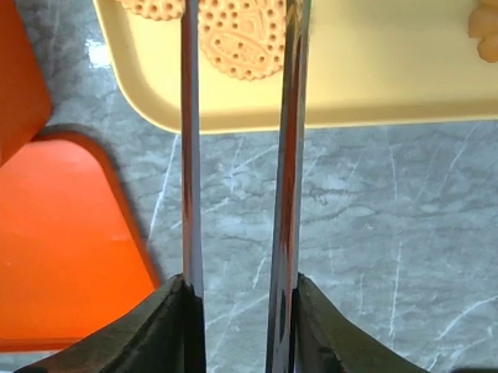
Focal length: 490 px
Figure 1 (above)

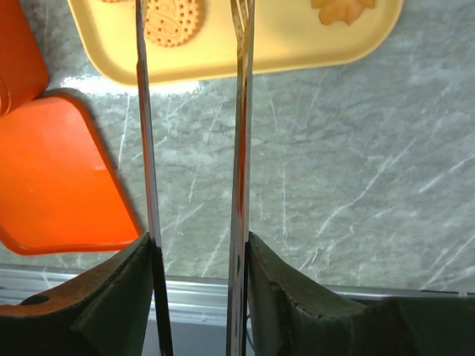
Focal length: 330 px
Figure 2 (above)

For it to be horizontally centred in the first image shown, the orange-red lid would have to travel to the right.
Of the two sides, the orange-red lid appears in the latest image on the left.
